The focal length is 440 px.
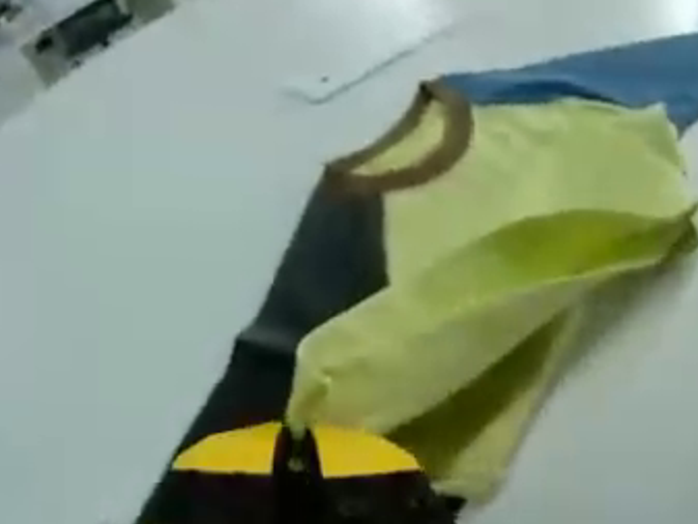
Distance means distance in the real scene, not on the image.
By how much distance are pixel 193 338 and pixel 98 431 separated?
8.5cm

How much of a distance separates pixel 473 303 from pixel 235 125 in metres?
0.32

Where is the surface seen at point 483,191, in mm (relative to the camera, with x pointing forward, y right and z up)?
(277, 89, 45)

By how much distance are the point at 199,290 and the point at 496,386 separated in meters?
0.19

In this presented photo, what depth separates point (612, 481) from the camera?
157 mm

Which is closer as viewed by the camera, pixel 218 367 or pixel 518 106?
pixel 218 367

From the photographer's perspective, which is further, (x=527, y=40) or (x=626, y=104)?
(x=527, y=40)

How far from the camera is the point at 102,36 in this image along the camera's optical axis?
2.39 meters

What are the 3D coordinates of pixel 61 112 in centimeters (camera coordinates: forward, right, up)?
(55.4, -44.7, 23.4)

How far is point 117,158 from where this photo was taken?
41.0cm

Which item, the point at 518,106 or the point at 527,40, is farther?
the point at 527,40

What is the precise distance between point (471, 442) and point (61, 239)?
1.228 feet

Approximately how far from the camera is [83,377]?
246mm

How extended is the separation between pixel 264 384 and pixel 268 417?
19mm

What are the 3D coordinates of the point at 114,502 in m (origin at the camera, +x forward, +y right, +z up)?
(0.190, -0.123, -0.135)

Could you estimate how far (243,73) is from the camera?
1.529 feet

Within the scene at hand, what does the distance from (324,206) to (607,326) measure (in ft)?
0.64

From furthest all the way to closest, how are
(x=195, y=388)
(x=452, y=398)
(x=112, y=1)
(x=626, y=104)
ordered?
(x=112, y=1) → (x=626, y=104) → (x=195, y=388) → (x=452, y=398)

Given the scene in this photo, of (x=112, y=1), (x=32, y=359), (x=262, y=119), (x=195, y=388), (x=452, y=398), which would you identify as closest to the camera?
(x=452, y=398)

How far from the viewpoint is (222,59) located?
1.674 feet

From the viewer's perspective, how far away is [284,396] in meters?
0.22

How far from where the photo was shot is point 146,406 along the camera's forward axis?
22.6cm

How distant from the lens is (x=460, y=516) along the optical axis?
16.6cm
